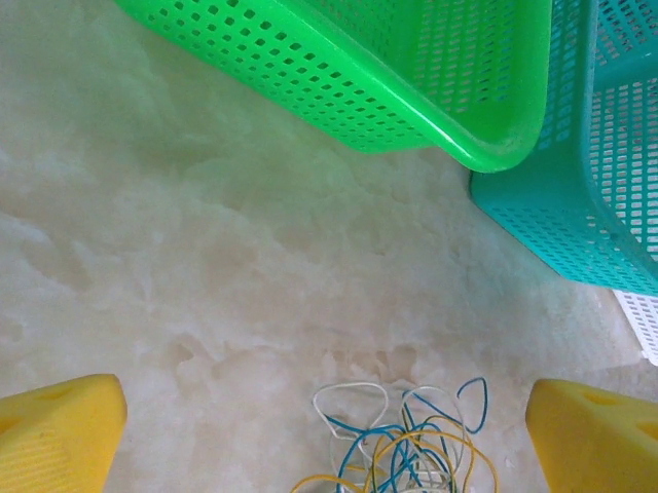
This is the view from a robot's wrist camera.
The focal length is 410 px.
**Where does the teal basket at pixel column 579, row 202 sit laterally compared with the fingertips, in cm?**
right by 16.4 cm

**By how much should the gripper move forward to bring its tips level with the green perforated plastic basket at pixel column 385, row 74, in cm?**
9.8 cm

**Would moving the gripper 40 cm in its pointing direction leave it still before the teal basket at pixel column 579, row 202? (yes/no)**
no

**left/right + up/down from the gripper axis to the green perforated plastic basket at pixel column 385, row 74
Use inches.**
right by 0.9 in; up by 2.5 in

